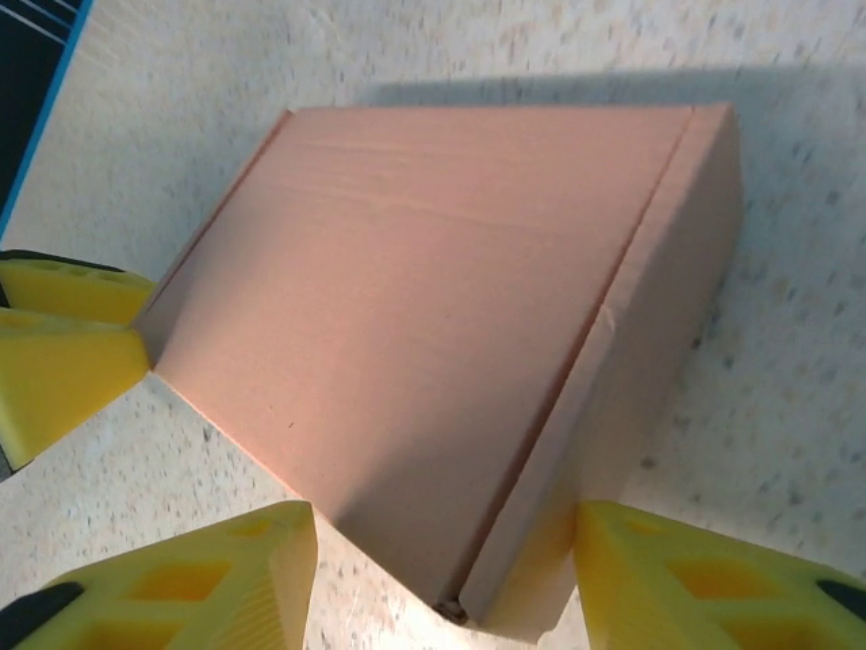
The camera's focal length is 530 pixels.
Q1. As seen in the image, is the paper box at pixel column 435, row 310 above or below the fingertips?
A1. above

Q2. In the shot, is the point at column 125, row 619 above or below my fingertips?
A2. below

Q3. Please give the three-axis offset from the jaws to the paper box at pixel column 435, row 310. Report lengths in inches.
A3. 0.1 inches left, then 1.1 inches up, then 1.2 inches forward

